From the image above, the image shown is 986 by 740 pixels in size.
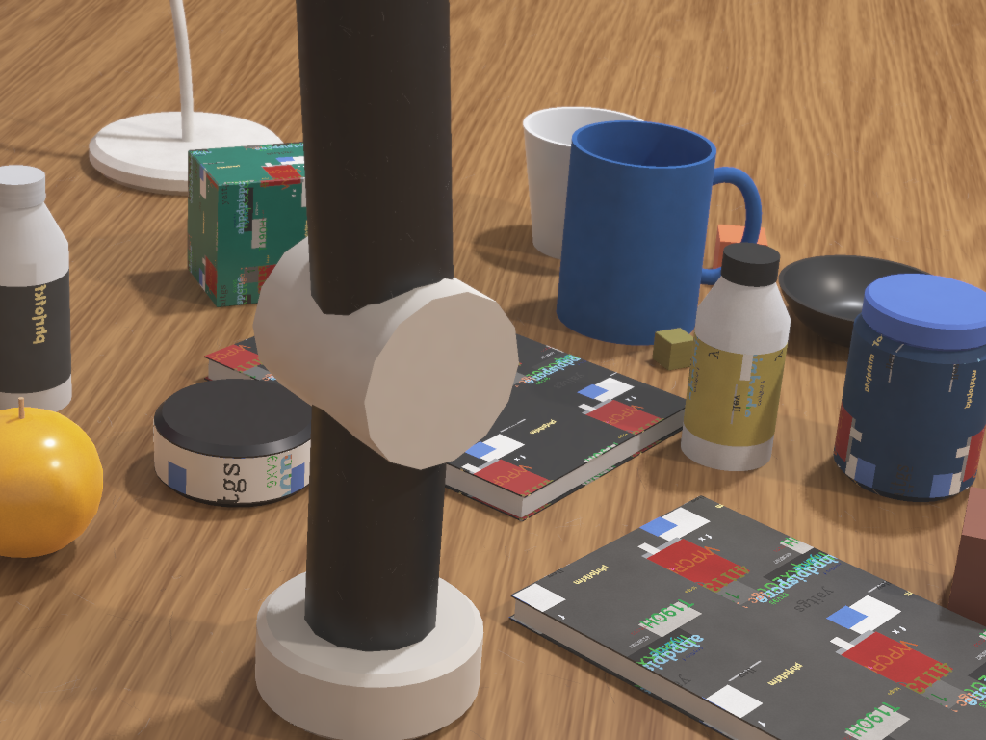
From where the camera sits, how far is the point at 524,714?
870 millimetres

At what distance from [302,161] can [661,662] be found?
0.484m

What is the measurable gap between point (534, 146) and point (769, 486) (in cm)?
34.2

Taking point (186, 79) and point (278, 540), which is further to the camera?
point (186, 79)

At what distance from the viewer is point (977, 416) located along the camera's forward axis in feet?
3.464

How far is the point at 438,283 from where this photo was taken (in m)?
0.781

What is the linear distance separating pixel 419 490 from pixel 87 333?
43.4 centimetres

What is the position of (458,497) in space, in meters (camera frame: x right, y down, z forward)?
(-0.018, 0.066, 1.041)

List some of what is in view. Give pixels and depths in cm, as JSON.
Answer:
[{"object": "bottle", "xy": [737, 363], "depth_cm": 106.2}, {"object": "block", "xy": [673, 349], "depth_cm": 119.5}]

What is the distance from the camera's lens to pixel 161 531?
990mm

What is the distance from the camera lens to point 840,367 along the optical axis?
1222mm

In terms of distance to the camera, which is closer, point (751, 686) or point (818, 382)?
point (751, 686)

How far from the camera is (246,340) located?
3.816 feet

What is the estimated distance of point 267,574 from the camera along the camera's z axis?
0.960 meters

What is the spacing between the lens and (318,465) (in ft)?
2.694

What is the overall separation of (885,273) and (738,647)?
0.460m

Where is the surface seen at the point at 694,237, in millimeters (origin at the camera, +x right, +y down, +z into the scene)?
(122, -80, 1217)
